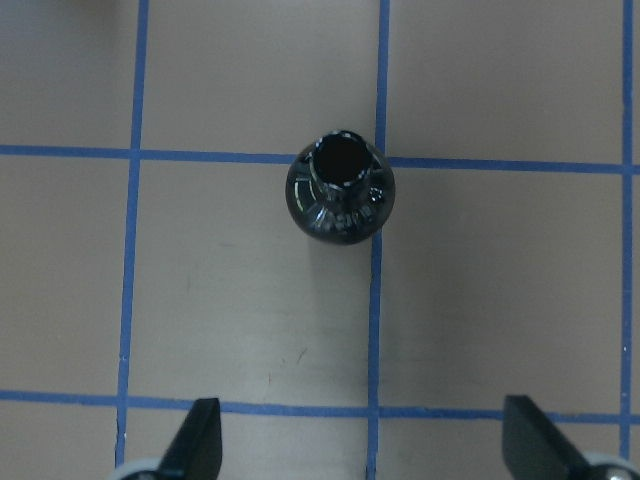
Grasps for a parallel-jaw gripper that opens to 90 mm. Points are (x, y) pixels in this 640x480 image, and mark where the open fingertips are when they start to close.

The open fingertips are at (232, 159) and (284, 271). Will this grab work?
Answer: No

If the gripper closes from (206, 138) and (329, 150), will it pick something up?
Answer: No

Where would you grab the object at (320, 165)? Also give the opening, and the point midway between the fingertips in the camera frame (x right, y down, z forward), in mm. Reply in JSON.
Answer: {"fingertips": [[280, 188], [396, 186]], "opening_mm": 74, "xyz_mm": [9, -33, 294]}

